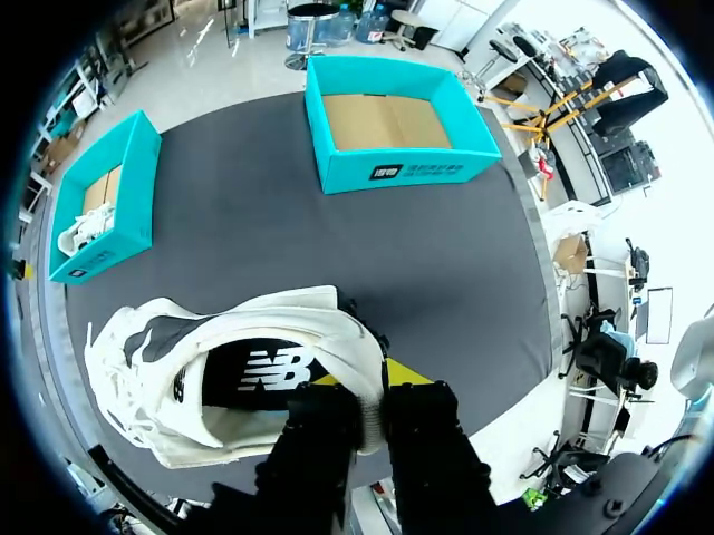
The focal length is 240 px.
Let me know the depth of the empty box at [389, 123].
50 cm
Now find how far the empty box at [389, 123] is from pixel [556, 144].
286 cm
How much distance separates the camera from pixel [556, 144]?
188 cm
Estimate depth: pixel [504, 96].
195 cm
Is pixel [370, 146] out past 96 cm from the camera? Yes or no?
no
